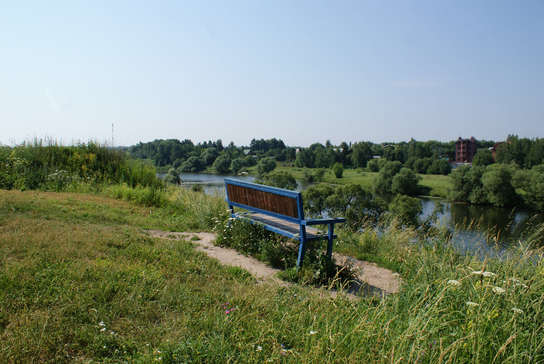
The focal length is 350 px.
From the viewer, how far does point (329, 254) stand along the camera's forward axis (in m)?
4.49

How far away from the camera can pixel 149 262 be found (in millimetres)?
4086

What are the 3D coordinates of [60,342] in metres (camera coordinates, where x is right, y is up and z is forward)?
(-1.39, -1.05, 2.29)

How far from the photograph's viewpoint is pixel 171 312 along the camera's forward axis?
111 inches

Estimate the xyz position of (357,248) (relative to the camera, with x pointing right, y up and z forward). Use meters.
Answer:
(1.57, -1.21, 6.38)

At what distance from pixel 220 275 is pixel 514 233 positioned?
113 ft

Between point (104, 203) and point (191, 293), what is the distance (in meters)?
5.90

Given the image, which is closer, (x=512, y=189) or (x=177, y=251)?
(x=177, y=251)

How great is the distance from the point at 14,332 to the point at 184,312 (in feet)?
3.61

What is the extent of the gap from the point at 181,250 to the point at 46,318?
2.50 m

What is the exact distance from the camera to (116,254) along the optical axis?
412 cm

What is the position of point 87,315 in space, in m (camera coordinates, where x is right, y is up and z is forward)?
(-1.37, -0.99, 2.60)

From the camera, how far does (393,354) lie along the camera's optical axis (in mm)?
2062

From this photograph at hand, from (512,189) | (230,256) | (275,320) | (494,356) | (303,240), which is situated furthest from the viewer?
(512,189)

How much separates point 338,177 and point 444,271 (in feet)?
227

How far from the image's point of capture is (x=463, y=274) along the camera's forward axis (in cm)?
356

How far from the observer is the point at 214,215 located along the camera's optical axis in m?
7.52

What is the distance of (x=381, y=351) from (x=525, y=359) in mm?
896

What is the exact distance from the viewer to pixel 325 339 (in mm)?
2285

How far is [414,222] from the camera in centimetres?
3331

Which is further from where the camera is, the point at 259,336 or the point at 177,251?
the point at 177,251

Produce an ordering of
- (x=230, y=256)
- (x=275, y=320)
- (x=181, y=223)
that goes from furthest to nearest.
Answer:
(x=181, y=223) → (x=230, y=256) → (x=275, y=320)

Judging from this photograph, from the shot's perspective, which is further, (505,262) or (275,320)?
(505,262)
